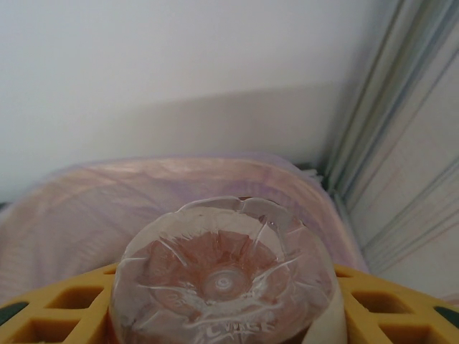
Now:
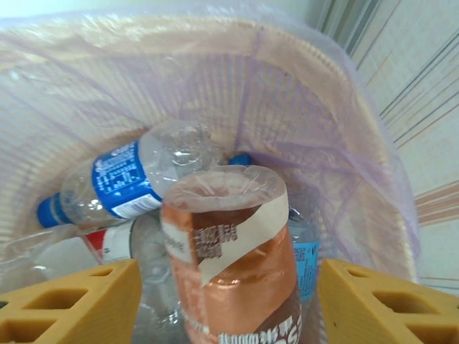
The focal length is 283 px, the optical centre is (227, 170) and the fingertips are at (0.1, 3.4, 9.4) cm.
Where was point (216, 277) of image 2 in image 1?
out of view
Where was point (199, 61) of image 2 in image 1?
[224, 185]
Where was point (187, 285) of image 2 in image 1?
out of view
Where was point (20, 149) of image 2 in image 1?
[82, 240]
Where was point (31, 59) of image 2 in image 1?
[107, 183]
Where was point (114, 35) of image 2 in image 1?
[168, 171]
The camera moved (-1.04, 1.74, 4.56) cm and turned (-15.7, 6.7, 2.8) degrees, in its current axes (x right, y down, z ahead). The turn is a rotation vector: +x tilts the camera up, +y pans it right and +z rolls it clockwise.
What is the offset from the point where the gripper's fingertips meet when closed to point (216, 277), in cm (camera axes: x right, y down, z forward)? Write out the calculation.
In image 1: out of view, so can't triangulate
Estimated depth ≈ 10.7 cm
Right of the camera = (x - centre x) · depth / focal length = (216 - 227) · 10.7 / 283 = -0.4 cm
Down from the camera = (y - centre y) · depth / focal length = (277 - 170) · 10.7 / 283 = 4.0 cm
Offset = (right, down, depth) - fingertips = (-0.4, 4.0, 10.7) - (0.1, 3.4, 9.4) = (-0.5, 0.6, 1.3) cm
Between the fingers? maybe
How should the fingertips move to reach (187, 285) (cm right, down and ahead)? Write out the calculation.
In image 1: out of view, so can't triangulate
Estimated depth ≈ 11.5 cm
Right of the camera = (x - centre x) · depth / focal length = (187 - 227) · 11.5 / 283 = -1.6 cm
Down from the camera = (y - centre y) · depth / focal length = (285 - 170) · 11.5 / 283 = 4.7 cm
Offset = (right, down, depth) - fingertips = (-1.6, 4.7, 11.5) - (0.1, 3.4, 9.4) = (-1.7, 1.3, 2.1) cm
Between the fingers? no
